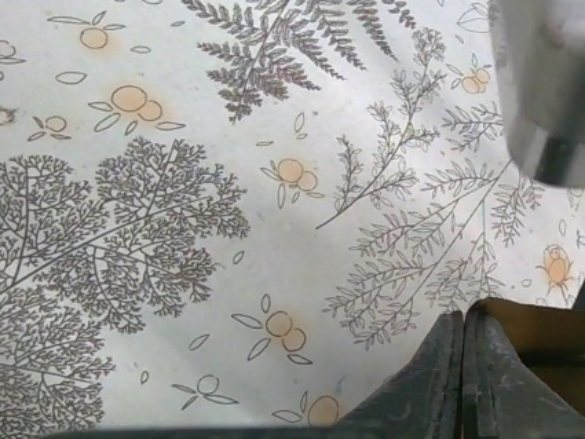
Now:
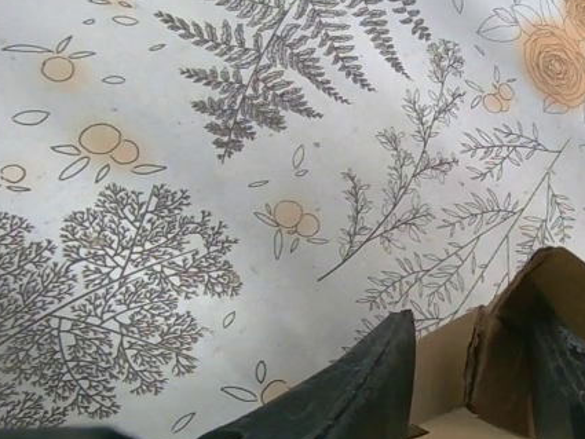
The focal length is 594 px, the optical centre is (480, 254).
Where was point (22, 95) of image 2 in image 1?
[64, 59]
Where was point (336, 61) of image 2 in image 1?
[332, 42]
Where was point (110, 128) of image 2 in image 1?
[138, 90]
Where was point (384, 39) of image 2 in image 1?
[375, 25]
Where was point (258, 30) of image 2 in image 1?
[264, 13]
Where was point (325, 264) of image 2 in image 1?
[322, 215]
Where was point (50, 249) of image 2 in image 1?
[86, 189]
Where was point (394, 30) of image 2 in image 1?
[383, 18]
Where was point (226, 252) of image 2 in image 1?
[236, 200]
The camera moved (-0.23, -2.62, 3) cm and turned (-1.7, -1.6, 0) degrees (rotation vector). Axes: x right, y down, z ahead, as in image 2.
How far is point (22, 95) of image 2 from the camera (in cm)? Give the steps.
Same point in image 1: (64, 59)
Lens distortion: too large to triangulate
Depth by eye ≈ 17.2 cm
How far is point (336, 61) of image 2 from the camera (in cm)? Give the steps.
Same point in image 1: (332, 42)
Lens distortion: small
With the camera's turn undone = (332, 42) rotated by (1.7, 1.6, 0) degrees = (348, 23)
Shift in y = 23 - 61 = -38 px
Pixels from centre = 23 - 254 = -231 px
Depth = (focal length × move down - pixels from centre × move ahead) / shift = (594 × (-2.62) - (-231) × 3) / (-38) = (-1556.28 - (-693)) / (-38) = -863.28 / (-38) = 22.7 cm
